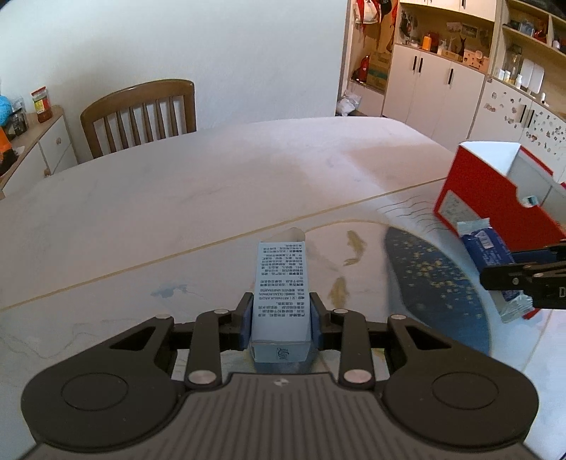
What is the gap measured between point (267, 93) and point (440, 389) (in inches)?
47.98

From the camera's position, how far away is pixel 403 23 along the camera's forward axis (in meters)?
1.689

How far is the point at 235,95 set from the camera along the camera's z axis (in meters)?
1.004

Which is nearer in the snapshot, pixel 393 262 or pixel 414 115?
pixel 393 262

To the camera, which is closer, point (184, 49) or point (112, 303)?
point (112, 303)

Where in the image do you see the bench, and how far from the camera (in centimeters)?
(176, 197), 36.5 centimeters

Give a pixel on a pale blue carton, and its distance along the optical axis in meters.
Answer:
(281, 293), 0.139 meters

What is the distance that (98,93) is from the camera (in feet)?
2.356

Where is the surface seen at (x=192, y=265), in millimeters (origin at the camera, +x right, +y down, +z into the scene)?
(-99, 33, 282)

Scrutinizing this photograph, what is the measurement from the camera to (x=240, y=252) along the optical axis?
298mm

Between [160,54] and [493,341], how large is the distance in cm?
118.2

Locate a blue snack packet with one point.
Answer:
(486, 247)

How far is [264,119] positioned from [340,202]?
3.077 feet

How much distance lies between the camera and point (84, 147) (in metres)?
0.821

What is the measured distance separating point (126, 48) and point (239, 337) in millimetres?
1066

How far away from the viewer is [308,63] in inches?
40.39

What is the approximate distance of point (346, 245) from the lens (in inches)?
11.65

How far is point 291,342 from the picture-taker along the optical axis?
0.122 m

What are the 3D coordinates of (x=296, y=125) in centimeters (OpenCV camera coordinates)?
(3.5, -24.8, 56.0)

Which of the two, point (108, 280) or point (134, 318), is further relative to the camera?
point (108, 280)
